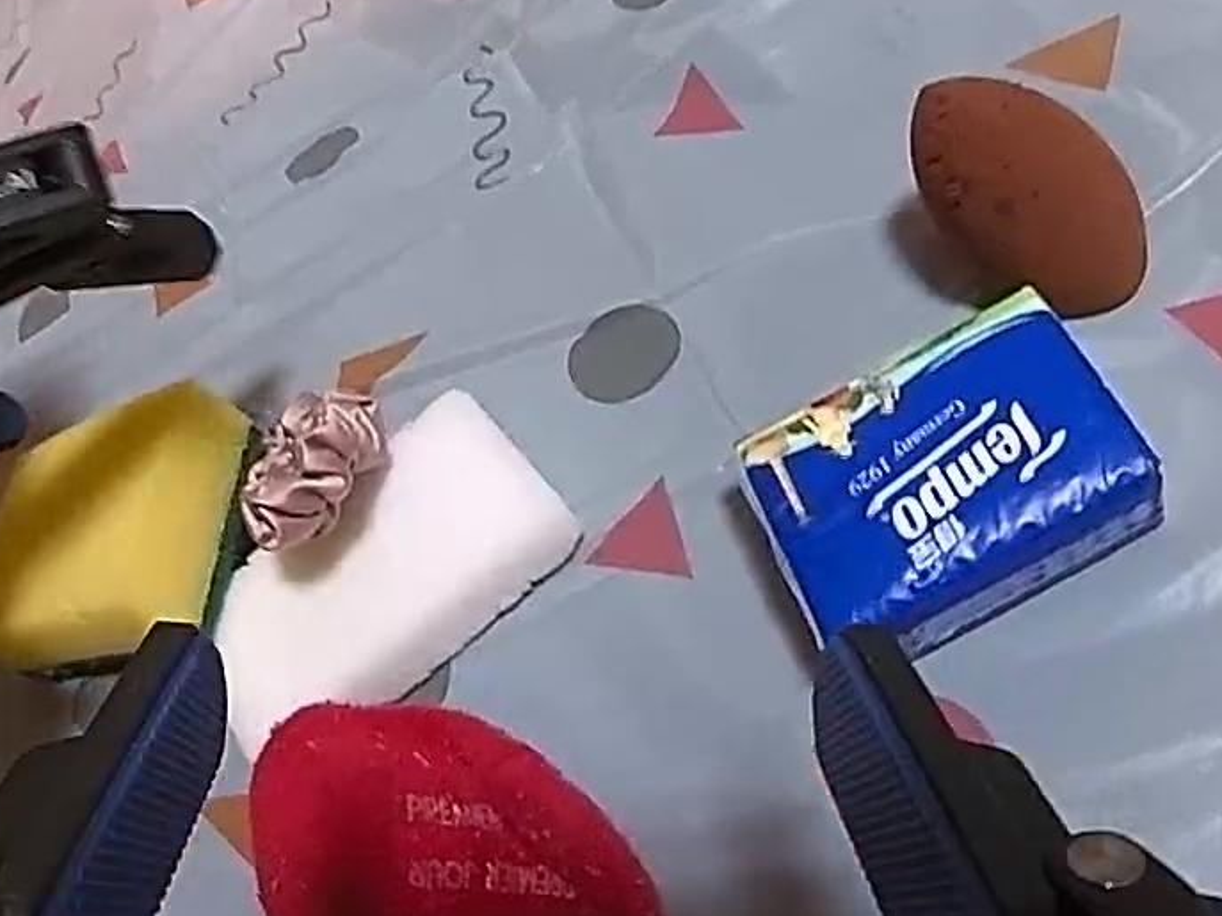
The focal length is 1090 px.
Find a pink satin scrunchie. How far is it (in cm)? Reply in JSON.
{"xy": [315, 468], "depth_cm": 24.8}
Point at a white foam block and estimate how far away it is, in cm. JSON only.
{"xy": [401, 571], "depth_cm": 25.5}
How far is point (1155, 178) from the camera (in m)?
0.240
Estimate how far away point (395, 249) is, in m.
0.353
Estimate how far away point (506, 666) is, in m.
0.245
